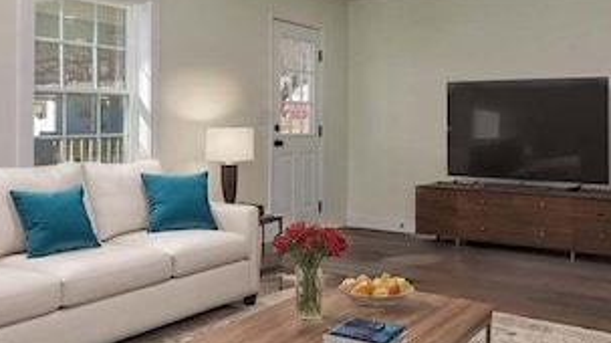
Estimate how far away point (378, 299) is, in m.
2.834
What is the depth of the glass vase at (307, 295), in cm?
274.6
